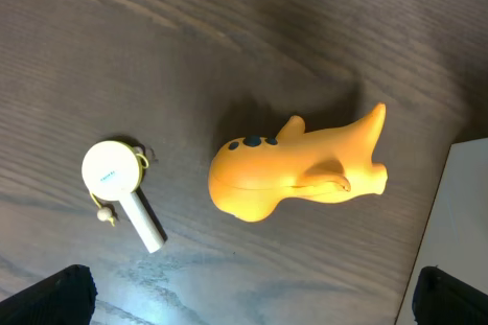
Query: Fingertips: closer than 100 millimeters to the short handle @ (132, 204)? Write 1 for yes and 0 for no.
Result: 0
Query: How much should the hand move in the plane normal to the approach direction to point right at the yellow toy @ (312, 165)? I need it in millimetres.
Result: 47 millimeters to the right and 39 millimeters down
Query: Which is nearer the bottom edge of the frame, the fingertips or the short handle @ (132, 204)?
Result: the fingertips
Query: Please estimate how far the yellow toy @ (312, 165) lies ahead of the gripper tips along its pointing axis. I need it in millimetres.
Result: approximately 153 millimeters
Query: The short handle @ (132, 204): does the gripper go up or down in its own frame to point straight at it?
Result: down
